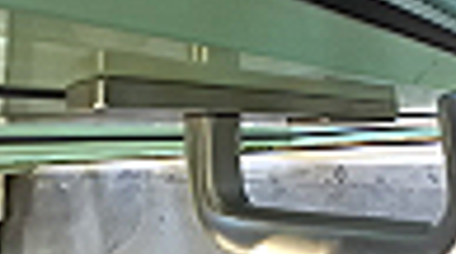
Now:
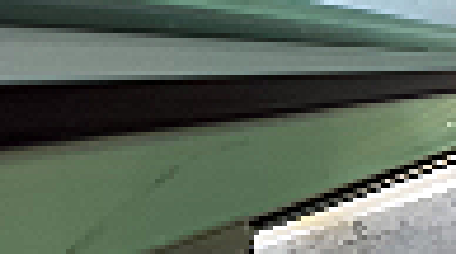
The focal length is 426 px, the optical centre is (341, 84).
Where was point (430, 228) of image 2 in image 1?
[402, 189]
